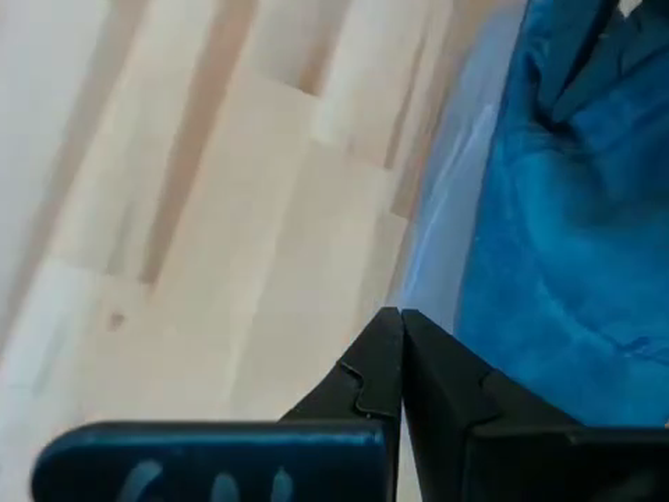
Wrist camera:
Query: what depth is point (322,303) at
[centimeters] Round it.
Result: around 22 centimeters
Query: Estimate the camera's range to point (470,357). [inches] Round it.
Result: around 3 inches
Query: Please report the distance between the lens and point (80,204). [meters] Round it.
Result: around 0.20 meters
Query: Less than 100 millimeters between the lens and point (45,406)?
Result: no
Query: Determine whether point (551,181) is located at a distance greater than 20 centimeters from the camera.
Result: no
